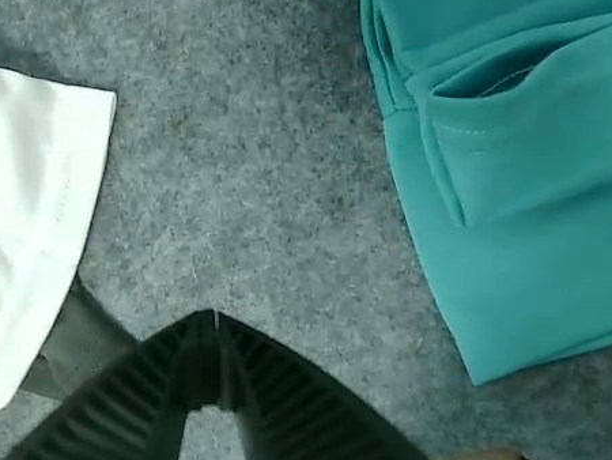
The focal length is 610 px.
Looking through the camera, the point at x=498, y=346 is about 228 millimeters away.
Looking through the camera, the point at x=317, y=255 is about 231 millimeters away.
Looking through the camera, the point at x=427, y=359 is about 234 millimeters away.
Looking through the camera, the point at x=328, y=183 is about 226 millimeters away.
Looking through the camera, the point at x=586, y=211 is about 221 millimeters away.
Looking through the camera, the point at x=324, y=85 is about 219 millimeters away.
